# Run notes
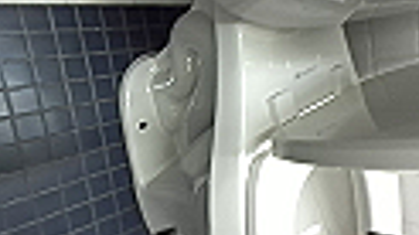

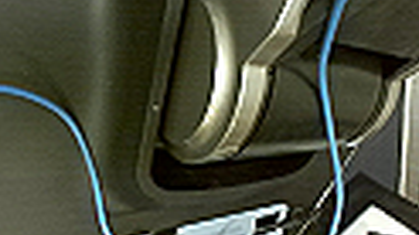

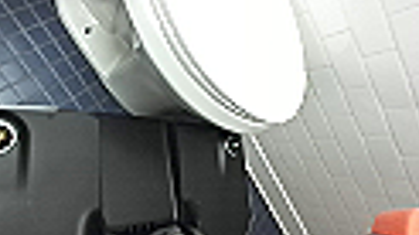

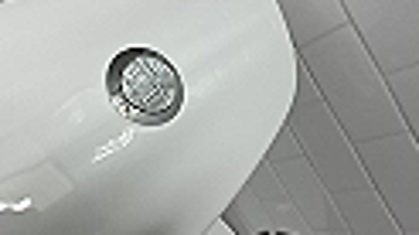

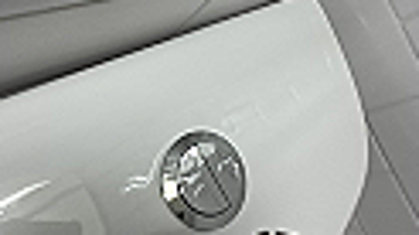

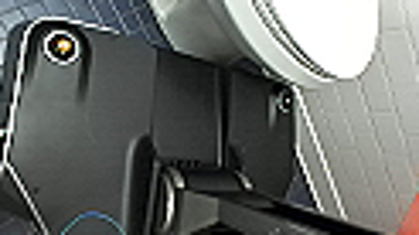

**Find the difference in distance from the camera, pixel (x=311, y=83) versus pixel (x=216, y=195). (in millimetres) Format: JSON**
{"answer_mm": 205}

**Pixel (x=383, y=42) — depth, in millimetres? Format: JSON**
{"answer_mm": 787}

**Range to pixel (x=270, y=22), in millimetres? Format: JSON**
{"answer_mm": 545}

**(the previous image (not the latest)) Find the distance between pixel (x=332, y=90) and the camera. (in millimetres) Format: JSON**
{"answer_mm": 314}

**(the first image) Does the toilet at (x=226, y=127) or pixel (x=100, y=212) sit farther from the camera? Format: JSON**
{"answer": "pixel (x=100, y=212)"}

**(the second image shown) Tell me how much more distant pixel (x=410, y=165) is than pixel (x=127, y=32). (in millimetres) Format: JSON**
{"answer_mm": 1198}

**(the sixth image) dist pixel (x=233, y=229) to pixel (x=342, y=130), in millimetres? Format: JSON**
{"answer_mm": 736}

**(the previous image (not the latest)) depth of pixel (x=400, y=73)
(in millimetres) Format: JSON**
{"answer_mm": 336}

